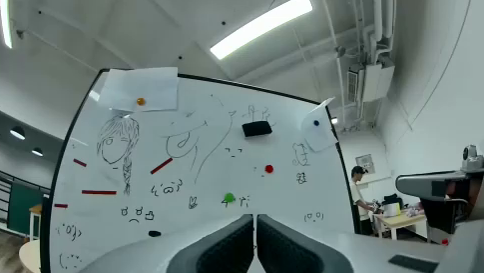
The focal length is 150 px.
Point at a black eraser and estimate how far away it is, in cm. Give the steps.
Position in the image: (255, 128)
Edges: (242, 130), (270, 126)
Size in pixels = √((270 − 242)² + (130 − 126)²) = 28 px
Real size ≈ 11.0 cm
Distance from the camera = focal length × real size / size in pixels = 150 × 11.0 / 28 = 58.9 cm
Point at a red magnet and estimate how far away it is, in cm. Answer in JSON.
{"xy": [270, 170], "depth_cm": 54.5}
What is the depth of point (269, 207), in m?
0.488
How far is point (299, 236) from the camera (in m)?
0.073
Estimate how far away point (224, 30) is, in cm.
206.1
